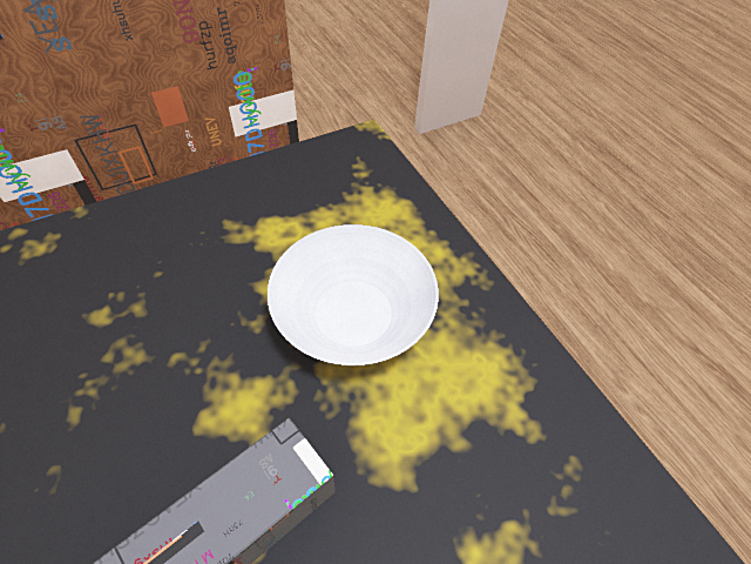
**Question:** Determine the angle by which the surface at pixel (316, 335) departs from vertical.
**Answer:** 46°

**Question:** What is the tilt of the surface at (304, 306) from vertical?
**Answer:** 46°

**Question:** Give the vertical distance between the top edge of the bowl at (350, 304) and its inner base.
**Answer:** 3cm

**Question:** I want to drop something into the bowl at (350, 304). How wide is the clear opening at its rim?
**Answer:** 10cm

